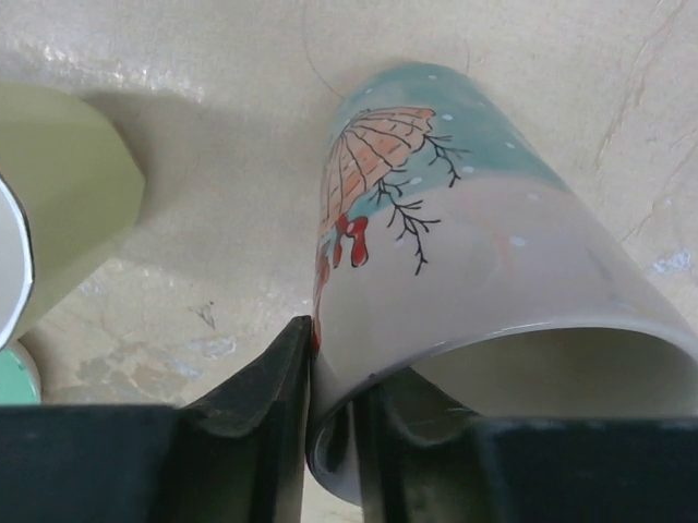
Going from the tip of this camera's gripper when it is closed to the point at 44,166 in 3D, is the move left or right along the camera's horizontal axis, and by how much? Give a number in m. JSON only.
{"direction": "left", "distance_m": 0.078}

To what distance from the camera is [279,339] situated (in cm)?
11.8

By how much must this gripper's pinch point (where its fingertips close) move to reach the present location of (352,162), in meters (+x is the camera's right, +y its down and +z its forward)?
(0.008, -0.059, 0.000)

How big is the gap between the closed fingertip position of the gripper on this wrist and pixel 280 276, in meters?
0.102

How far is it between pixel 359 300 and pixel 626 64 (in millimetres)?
194

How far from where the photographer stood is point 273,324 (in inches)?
9.93

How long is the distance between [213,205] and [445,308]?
16.7 cm

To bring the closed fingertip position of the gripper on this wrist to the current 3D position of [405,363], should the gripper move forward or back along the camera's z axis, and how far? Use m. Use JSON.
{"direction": "back", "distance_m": 0.058}

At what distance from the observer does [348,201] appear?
132 millimetres

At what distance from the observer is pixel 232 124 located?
0.218 meters

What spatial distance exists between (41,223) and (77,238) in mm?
23

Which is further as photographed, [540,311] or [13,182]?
[13,182]

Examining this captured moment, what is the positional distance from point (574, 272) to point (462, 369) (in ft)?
0.236

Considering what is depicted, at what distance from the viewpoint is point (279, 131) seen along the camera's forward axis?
220 mm

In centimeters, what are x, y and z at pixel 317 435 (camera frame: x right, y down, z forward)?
(-0.7, 3.9, 10.5)

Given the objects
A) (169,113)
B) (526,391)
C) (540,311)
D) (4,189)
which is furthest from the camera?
(169,113)

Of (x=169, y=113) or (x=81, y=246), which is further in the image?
(x=169, y=113)

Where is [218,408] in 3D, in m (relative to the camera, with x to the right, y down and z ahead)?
(-0.021, 0.024, 0.076)

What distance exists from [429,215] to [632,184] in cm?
17.6

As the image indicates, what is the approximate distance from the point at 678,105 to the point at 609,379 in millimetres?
163

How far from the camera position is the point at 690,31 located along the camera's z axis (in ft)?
0.705

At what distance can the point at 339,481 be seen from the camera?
0.124 meters

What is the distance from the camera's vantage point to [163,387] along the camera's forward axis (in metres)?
0.262

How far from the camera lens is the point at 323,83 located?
215 mm

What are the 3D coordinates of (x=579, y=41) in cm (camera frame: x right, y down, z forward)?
(10.3, -9.8, 21.4)

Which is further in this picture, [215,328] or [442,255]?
[215,328]

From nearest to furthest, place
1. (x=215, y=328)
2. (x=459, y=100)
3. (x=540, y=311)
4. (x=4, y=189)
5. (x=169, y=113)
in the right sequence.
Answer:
(x=540, y=311) < (x=4, y=189) < (x=459, y=100) < (x=169, y=113) < (x=215, y=328)
